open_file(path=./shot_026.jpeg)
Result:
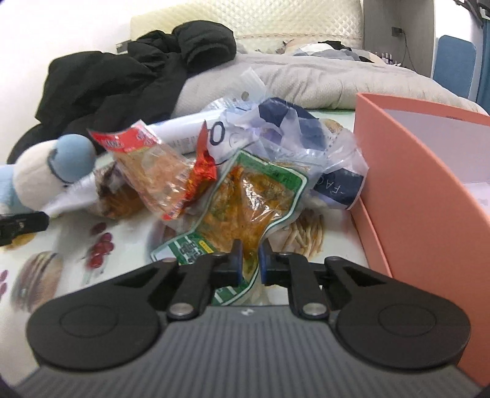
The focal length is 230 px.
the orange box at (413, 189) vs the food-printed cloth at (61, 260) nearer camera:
orange box
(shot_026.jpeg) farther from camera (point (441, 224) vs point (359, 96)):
point (359, 96)
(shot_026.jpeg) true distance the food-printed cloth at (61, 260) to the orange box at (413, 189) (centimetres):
34.0
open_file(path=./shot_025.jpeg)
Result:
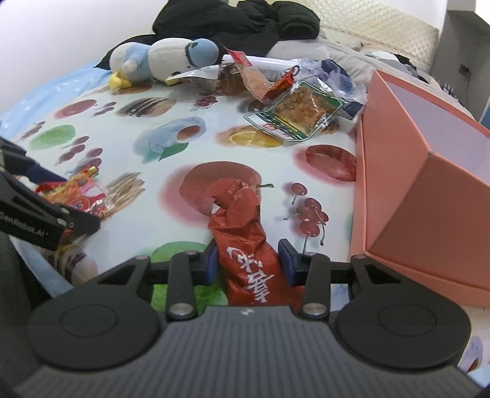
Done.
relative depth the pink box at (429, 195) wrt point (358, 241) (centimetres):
-6.6
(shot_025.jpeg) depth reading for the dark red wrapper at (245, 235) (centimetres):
13.4
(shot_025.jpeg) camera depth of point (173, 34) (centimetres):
56.0
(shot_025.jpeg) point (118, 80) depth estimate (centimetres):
39.6
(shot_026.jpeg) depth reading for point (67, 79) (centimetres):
35.7
